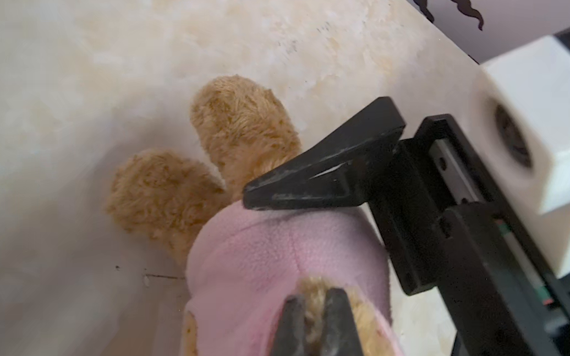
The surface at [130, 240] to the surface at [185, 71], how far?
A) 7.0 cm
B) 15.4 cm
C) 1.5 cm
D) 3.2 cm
B) 15.4 cm
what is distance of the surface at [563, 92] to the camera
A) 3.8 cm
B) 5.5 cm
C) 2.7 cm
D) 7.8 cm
D) 7.8 cm
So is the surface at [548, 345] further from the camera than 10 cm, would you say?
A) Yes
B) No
A) Yes
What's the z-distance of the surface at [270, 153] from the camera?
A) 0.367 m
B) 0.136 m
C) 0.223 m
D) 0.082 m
C) 0.223 m
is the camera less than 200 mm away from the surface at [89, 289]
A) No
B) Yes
A) No
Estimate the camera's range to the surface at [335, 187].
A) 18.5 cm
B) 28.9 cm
A) 18.5 cm
